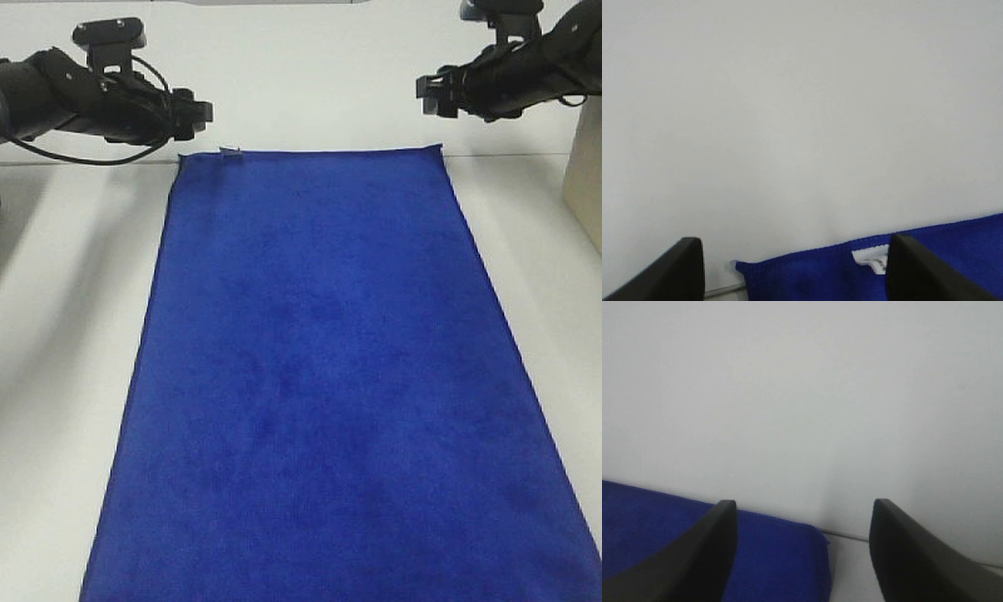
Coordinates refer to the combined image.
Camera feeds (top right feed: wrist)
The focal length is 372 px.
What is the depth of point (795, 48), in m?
0.303
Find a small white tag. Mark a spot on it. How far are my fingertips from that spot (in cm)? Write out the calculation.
Where the fingertips would meet: pixel (794, 263), depth ~ 12.1 cm
Small white tag: pixel (871, 259), depth ~ 20.6 cm
Ahead = object depth - fingertip depth = 20.6 - 12.1 = 8.5 cm
Right of the fingertips ~ 4.2 cm
Down from the fingertips ~ 2.0 cm
Distance = sqrt(ahead**2 + right**2 + down**2) = sqrt(8.5**2 + 4.2**2 + 2.0**2) = 9.7 cm
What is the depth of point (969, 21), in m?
0.385
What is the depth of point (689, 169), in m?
0.221
